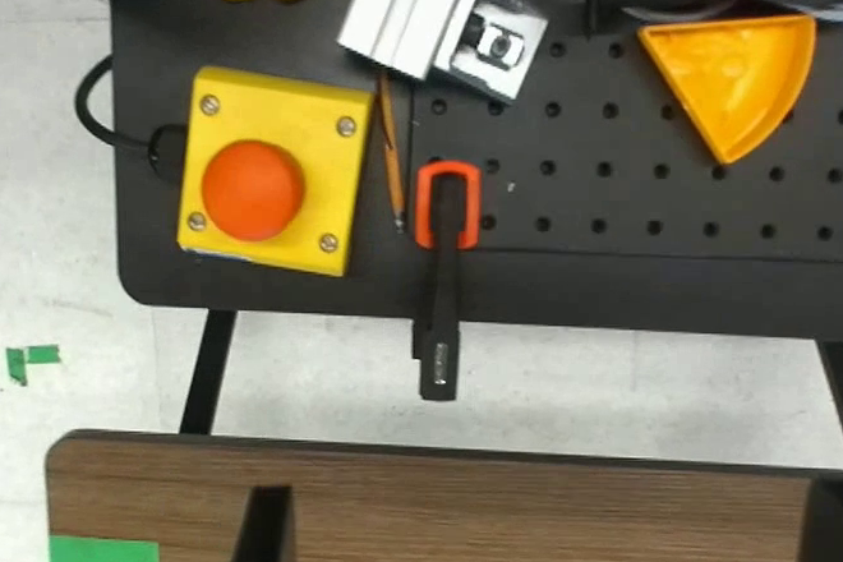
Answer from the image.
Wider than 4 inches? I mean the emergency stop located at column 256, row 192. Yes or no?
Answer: no
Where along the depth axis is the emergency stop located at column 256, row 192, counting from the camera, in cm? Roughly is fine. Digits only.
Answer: 35
